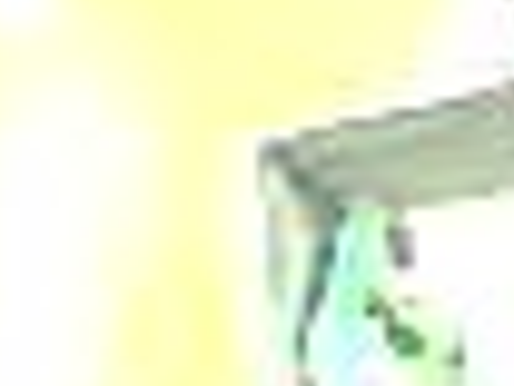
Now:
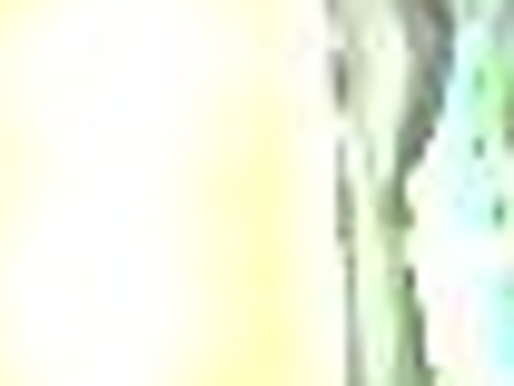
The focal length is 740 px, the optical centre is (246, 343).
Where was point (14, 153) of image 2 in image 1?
[6, 260]
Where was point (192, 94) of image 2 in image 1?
[154, 229]
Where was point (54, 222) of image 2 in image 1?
[42, 319]
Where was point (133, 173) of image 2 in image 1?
[107, 285]
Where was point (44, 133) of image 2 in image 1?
[32, 247]
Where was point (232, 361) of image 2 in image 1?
out of view
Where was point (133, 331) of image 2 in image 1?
out of view
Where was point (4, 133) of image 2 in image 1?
out of view
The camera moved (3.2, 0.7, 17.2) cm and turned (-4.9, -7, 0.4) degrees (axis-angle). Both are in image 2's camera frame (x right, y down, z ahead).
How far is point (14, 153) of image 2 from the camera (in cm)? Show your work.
Same point in image 1: (6, 260)
Lens distortion: too large to triangulate
Depth ~ 55.9 cm
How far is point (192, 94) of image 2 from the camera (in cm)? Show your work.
Same point in image 1: (154, 229)
Lens distortion: too large to triangulate
Depth ~ 45.9 cm
